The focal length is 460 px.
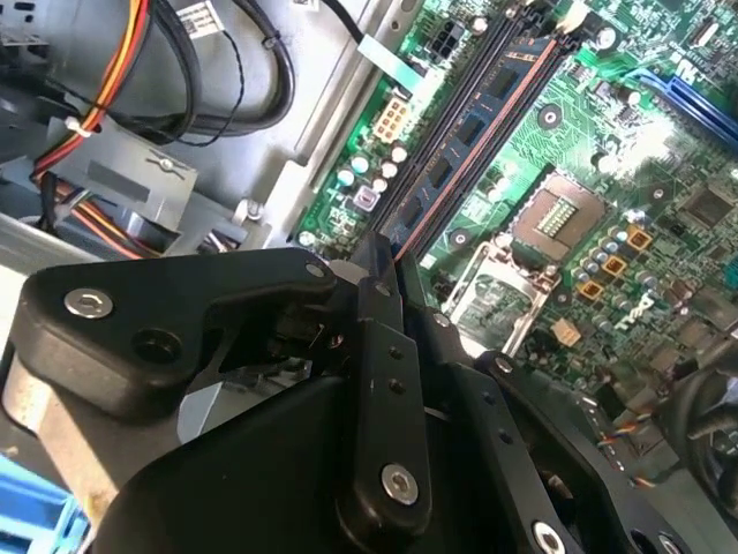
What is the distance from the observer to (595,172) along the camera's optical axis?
9.21 inches

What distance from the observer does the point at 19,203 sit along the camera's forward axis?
24.3cm

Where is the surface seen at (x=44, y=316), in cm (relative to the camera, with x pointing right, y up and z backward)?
(-4.5, -0.6, -6.3)

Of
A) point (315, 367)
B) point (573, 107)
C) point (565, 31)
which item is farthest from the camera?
point (573, 107)

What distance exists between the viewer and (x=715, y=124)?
21.6 cm

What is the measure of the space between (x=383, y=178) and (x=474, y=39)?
0.242ft

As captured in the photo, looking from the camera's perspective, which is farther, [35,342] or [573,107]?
[573,107]

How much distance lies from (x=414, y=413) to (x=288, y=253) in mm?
53

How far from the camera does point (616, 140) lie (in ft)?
0.742

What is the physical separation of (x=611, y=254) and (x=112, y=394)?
10.09 inches

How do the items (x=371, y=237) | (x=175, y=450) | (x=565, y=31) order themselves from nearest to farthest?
1. (x=175, y=450)
2. (x=371, y=237)
3. (x=565, y=31)

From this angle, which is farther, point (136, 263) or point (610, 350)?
point (610, 350)

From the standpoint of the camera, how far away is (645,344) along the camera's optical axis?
28.6cm

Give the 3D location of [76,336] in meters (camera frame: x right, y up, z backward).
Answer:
(-0.040, -0.008, -0.062)

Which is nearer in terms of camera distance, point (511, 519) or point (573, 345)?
point (511, 519)

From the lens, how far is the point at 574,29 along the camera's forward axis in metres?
0.190

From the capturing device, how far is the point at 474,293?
26.9cm

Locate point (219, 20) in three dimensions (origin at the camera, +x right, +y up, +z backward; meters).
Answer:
(-0.068, 0.117, -0.207)

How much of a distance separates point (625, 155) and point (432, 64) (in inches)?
4.31

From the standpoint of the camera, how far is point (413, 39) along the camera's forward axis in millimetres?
206

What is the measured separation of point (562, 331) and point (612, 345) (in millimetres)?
43

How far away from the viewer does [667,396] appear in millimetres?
258

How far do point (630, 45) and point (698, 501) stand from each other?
227mm
